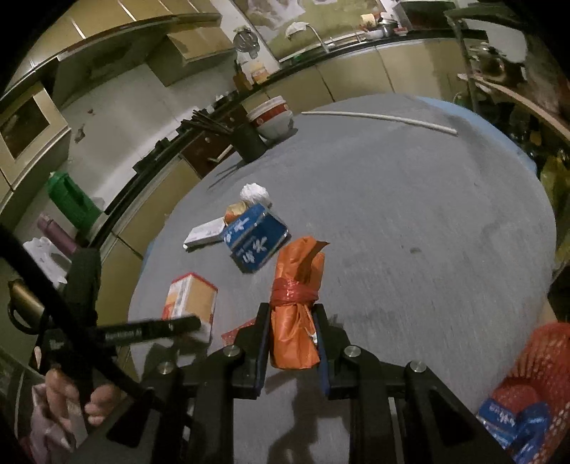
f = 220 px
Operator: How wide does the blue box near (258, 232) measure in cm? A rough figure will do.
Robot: 7 cm
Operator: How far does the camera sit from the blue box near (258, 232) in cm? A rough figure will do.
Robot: 26 cm
